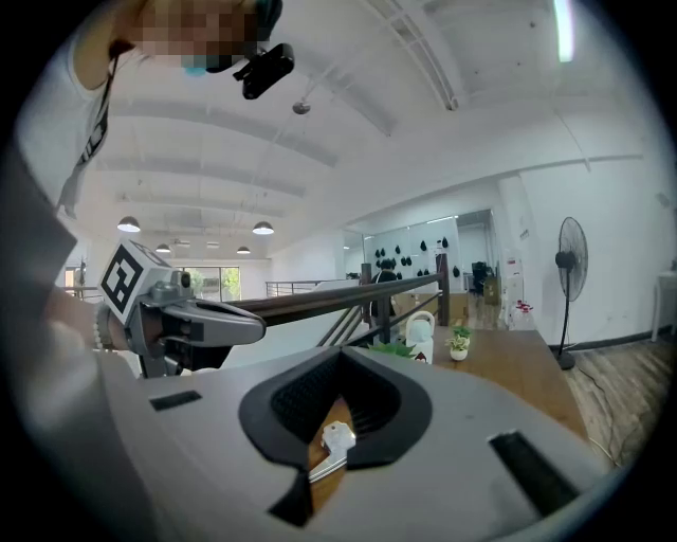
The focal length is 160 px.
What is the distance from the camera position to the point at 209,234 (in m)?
4.535

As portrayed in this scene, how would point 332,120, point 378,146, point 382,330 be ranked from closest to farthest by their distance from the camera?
point 382,330 < point 332,120 < point 378,146

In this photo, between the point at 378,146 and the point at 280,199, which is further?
the point at 280,199

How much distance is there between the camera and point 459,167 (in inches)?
64.29

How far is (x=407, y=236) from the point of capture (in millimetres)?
4206

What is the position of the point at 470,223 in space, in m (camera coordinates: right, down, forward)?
(3.113, -0.976, 3.141)

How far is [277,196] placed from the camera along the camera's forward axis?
4.017 m

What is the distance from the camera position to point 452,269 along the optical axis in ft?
10.924

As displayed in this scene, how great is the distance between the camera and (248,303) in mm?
367

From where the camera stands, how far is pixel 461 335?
49.8 centimetres

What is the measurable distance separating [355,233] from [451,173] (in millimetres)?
3281

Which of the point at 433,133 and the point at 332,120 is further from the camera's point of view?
the point at 332,120

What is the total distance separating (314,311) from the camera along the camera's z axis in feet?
1.651

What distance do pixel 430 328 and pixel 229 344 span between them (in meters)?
0.487

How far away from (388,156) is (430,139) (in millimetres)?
778

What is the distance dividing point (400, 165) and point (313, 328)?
2.943 metres

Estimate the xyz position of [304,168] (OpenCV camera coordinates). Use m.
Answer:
(-0.876, -2.241, 3.334)
